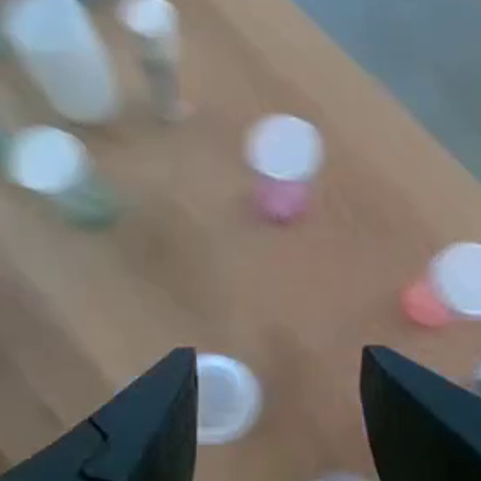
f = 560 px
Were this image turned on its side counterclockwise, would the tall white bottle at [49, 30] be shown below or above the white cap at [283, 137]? below
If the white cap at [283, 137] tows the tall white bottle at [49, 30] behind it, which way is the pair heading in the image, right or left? right
